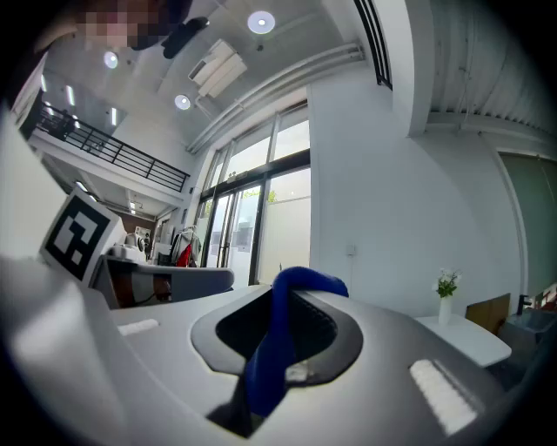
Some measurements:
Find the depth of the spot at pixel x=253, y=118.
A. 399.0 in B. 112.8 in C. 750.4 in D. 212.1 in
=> B
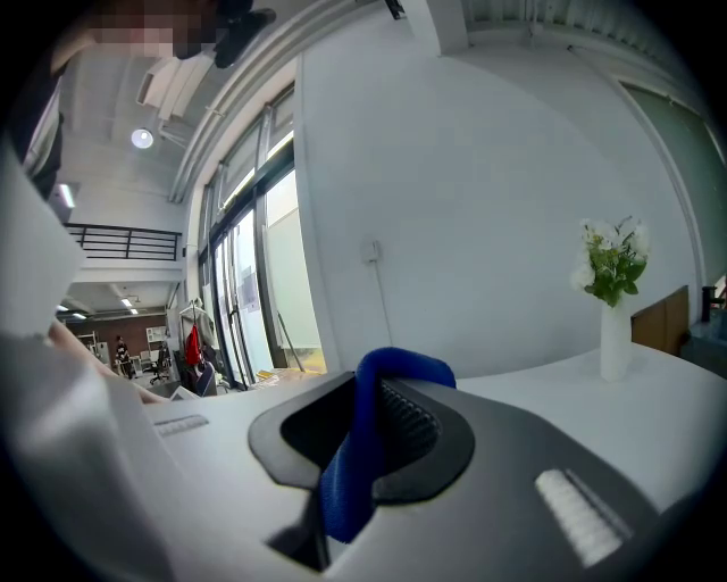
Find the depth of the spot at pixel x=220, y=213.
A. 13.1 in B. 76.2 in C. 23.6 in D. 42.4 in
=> B
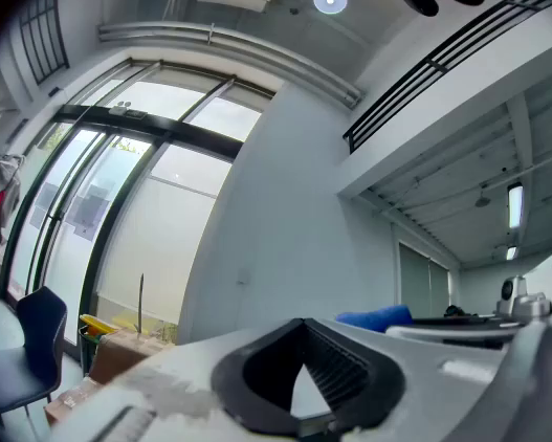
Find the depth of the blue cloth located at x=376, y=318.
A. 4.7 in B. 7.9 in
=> A
